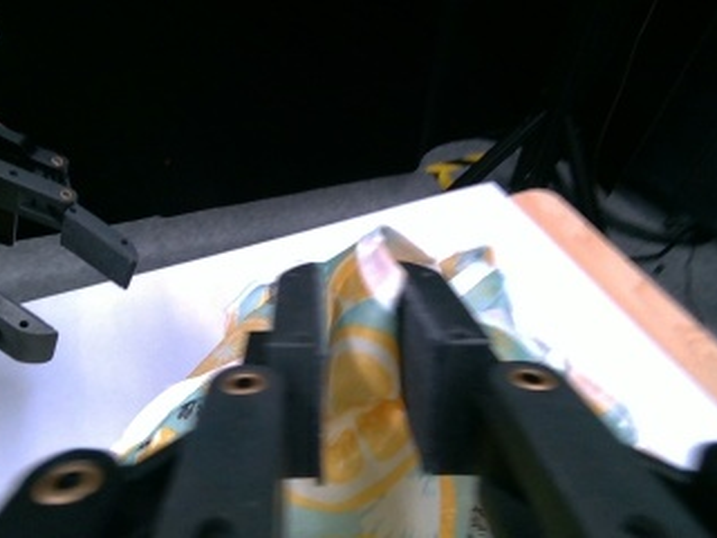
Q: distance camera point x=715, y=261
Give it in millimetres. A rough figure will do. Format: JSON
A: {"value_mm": 1458}
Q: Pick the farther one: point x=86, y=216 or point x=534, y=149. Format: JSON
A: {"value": "point x=534, y=149"}
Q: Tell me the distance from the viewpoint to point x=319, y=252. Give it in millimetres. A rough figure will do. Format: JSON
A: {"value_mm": 442}
